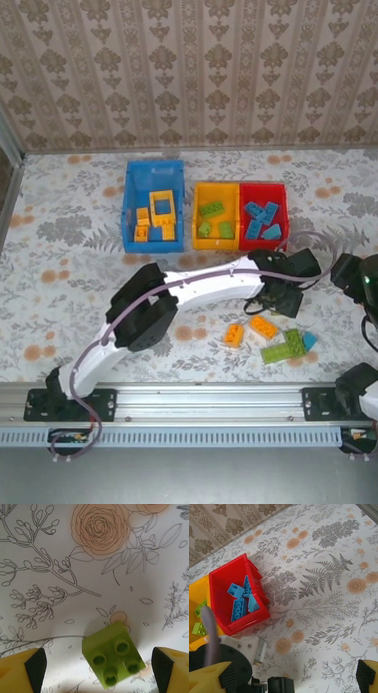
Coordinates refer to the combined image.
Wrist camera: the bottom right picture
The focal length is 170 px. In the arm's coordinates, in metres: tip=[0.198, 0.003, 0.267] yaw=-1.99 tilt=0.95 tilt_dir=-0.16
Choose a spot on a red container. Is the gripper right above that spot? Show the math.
Red container: at (251, 622)
Going straight down, the gripper lands at: (343, 681)
Error right in the picture ≈ -0.189 m
Error up in the picture ≈ 0.134 m
Picture right, in the arm's axes = (cos(yaw), sin(yaw)) = (cos(-1.99), sin(-1.99)) = (-0.407, -0.913)
Picture up, in the arm's axes = (-sin(yaw), cos(yaw)) = (0.913, -0.407)
Move = error right × picture right + error up × picture up = -0.189 × (-0.407, -0.913) + 0.134 × (0.913, -0.407) = (0.199, 0.118) m
New position = tip + move = (0.198, 0.003) + (0.199, 0.118) = (0.397, 0.121) m
Length of the move = √(0.199² + 0.118²) = 0.231 m
Lined up (within 0.02 m)? 0.231 ≥ 0.02, so no
